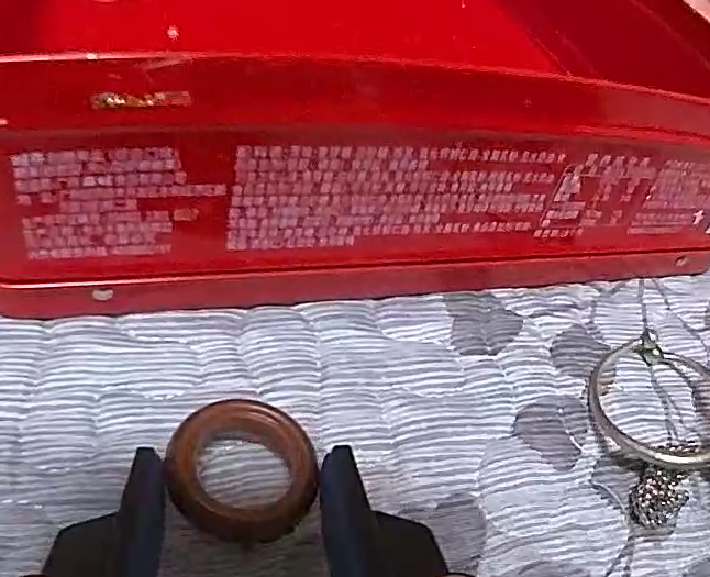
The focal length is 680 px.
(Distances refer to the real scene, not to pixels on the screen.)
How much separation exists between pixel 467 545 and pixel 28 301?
0.366ft

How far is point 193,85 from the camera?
0.11 metres

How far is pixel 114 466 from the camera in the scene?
127 millimetres

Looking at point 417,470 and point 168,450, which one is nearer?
point 168,450

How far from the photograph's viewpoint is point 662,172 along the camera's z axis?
6.76 inches

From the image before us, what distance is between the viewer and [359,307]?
174 mm

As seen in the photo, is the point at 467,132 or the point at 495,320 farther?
the point at 495,320

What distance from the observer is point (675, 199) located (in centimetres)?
18.3

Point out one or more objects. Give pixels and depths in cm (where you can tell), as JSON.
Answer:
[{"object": "brown ring", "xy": [254, 520]}, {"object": "open red tin", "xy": [353, 193], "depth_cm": 14.5}]

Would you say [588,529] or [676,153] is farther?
[676,153]

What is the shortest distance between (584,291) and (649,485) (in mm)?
65

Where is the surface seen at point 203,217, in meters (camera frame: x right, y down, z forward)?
(-0.031, -0.015, 0.137)

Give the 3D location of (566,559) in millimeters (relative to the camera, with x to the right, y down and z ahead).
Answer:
(49, 60, 139)

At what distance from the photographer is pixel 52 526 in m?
0.12

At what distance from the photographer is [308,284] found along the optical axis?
0.537 ft

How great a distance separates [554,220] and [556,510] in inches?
2.88

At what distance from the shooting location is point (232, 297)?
0.16 metres

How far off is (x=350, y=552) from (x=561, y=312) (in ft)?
0.40
